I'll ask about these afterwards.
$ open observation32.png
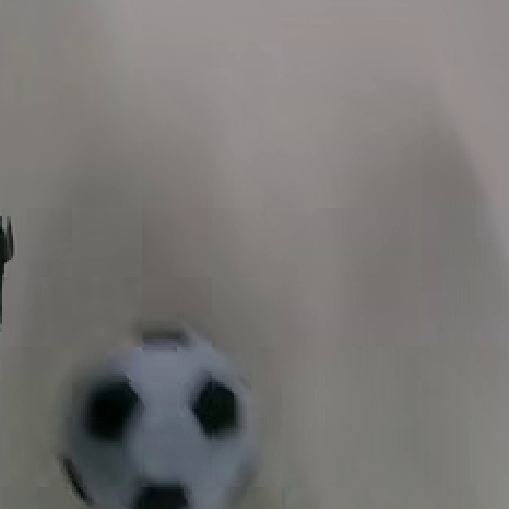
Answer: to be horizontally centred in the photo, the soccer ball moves right.
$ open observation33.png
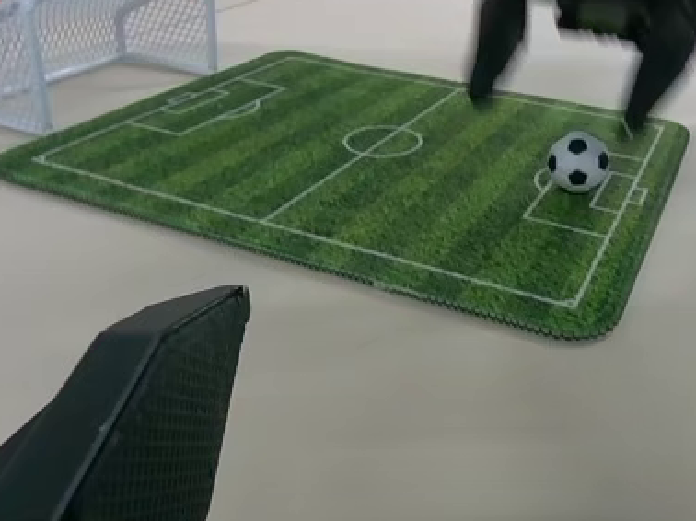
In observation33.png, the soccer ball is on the right.
